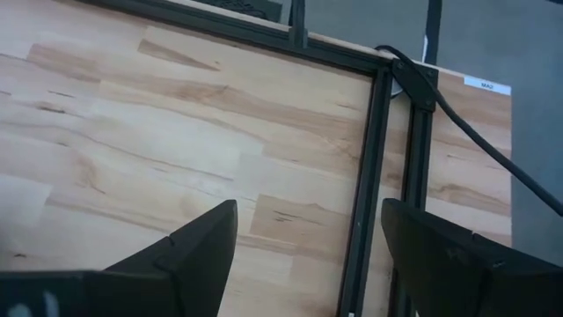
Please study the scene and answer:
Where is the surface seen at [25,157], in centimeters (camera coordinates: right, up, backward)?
(-27.6, 0.3, -30.4)

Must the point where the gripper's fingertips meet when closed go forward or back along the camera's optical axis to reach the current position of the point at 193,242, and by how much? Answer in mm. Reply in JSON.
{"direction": "back", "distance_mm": 38}

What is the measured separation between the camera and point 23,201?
0.292 metres

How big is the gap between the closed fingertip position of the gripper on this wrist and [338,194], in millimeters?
225

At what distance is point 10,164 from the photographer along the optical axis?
11.82 inches

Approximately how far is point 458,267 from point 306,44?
1.078 feet

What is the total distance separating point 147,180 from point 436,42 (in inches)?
64.87

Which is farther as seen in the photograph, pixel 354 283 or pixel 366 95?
pixel 366 95

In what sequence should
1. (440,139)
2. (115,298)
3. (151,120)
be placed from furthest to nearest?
(440,139), (151,120), (115,298)

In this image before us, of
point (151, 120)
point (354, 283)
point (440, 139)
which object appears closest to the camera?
point (354, 283)

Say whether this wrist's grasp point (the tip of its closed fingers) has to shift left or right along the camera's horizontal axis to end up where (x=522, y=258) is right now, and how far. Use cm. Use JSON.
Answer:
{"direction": "right", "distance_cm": 4.1}

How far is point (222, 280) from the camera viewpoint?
0.288 feet

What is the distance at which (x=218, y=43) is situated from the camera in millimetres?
362

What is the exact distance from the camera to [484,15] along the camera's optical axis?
1.575 metres

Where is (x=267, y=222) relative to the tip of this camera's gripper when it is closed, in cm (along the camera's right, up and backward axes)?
(-2.6, -4.9, -20.1)

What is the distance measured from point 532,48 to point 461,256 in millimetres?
2093

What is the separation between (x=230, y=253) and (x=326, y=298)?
0.238m

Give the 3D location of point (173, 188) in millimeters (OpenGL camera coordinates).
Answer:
(-118, -31, -309)

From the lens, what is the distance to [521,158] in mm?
1360

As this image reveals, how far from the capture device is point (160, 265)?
6.0 centimetres

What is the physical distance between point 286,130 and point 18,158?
0.959ft

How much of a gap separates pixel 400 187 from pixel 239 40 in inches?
10.64

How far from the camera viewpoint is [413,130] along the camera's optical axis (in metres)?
0.347

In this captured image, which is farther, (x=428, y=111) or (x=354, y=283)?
(x=428, y=111)

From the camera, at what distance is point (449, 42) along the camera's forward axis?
1497 millimetres

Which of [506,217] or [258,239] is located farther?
[506,217]

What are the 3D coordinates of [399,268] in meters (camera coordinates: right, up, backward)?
(0.038, -0.035, -0.093)
